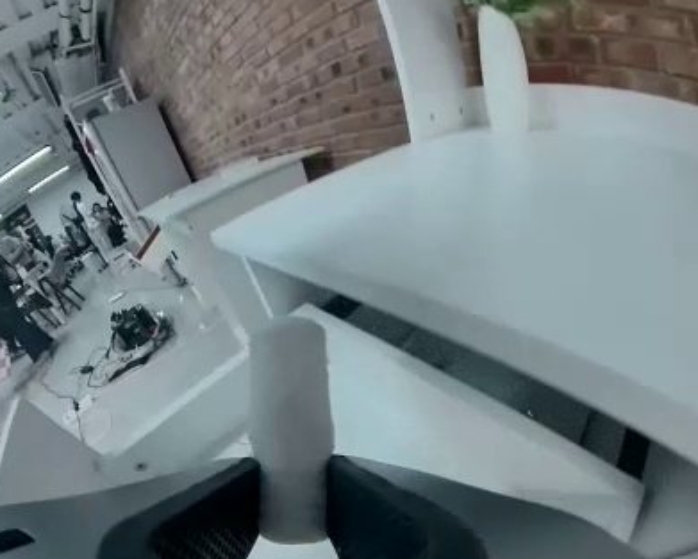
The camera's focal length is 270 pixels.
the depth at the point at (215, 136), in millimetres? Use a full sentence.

The distance from the camera to the point at (215, 136) is 1414 millimetres.

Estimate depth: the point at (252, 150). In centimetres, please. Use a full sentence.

Along the camera's viewing axis, the point at (252, 150) is 125.7 centimetres out.

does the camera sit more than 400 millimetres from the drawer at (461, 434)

no

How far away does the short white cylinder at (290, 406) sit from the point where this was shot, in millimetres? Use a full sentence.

The camera sees the short white cylinder at (290, 406) at a depth of 93 millimetres.

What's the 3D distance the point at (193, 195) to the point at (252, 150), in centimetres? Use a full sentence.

In the real scene, the point at (193, 195) and the point at (252, 150) are separated by 53.7 centimetres, point to point.

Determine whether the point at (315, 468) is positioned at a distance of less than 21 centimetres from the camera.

yes

